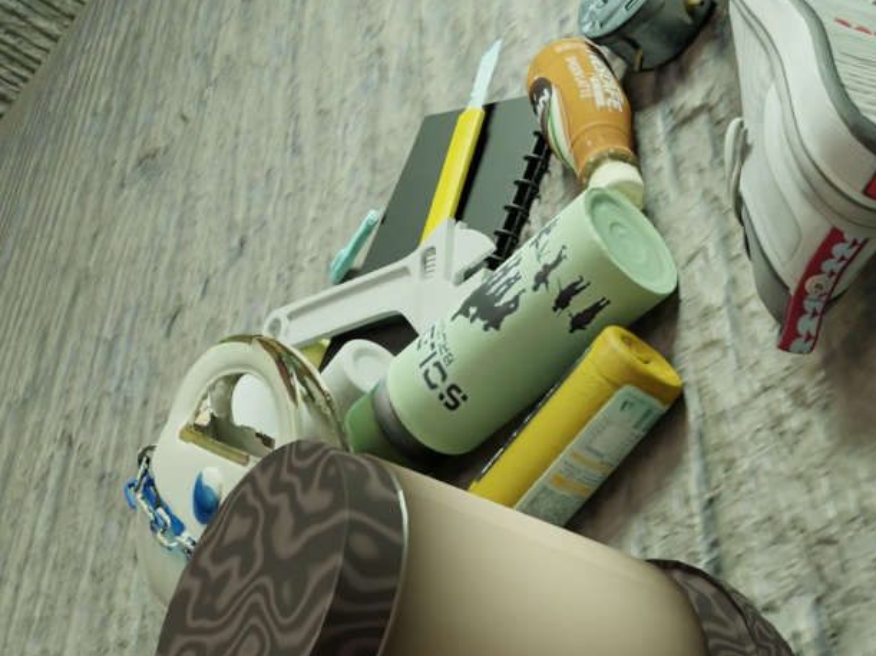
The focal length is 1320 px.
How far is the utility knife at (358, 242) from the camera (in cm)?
107.1
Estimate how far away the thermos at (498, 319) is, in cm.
79.4
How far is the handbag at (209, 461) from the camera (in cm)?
85.6
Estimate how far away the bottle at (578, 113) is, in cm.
83.7
